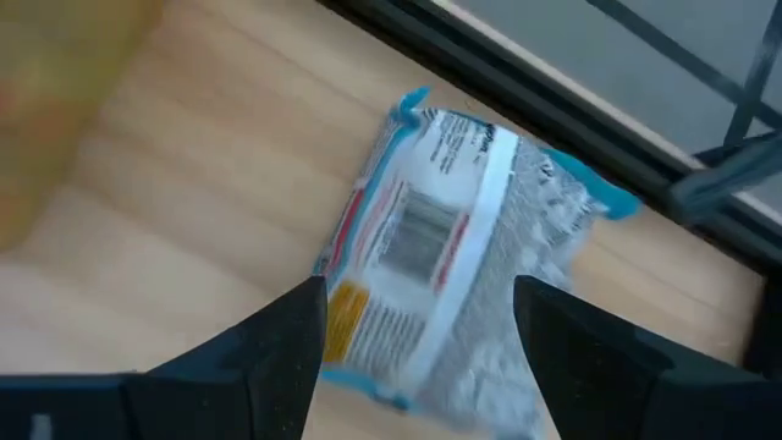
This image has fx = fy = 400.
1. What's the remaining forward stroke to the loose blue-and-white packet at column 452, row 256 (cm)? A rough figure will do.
4
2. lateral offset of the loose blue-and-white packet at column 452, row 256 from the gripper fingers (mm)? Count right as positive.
15
